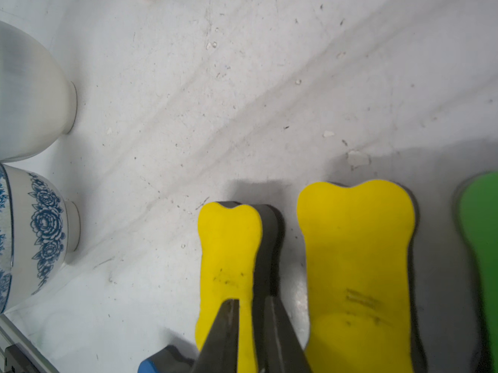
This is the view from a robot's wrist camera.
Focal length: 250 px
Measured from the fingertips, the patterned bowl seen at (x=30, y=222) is 197 mm away.
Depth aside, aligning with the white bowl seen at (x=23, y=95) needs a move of 186 mm to the left and 46 mm up.
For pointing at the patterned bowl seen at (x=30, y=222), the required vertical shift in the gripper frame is down.
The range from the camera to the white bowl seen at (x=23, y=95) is 205 mm.
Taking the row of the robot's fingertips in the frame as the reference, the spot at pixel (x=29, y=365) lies below it.
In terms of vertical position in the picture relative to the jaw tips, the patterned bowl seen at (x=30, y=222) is further up.
